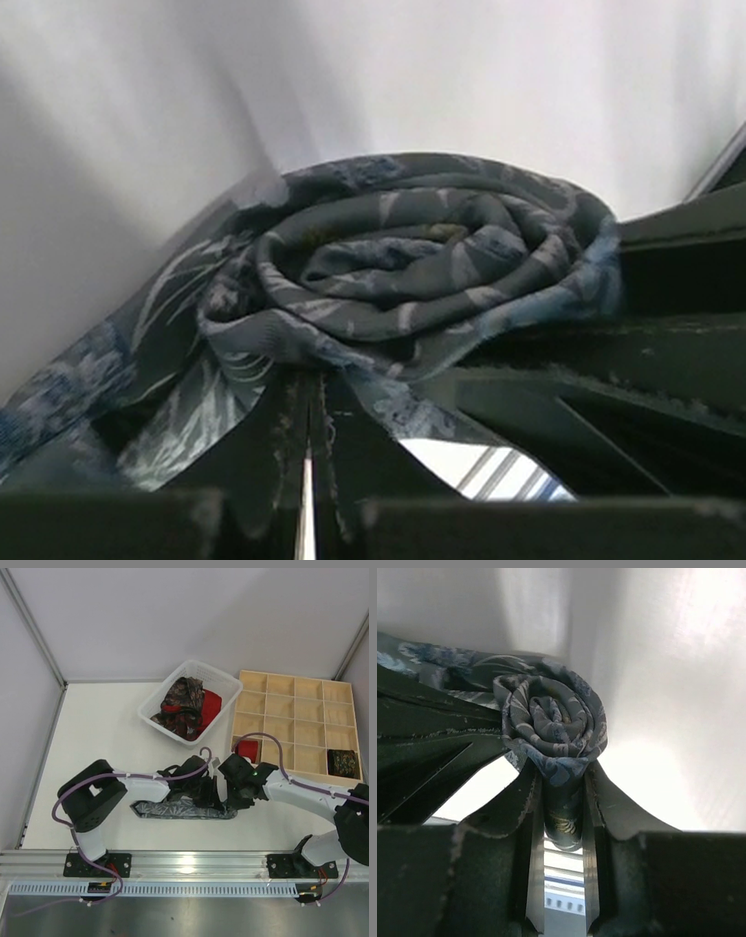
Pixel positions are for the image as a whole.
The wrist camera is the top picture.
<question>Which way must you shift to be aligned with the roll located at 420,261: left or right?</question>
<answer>right</answer>
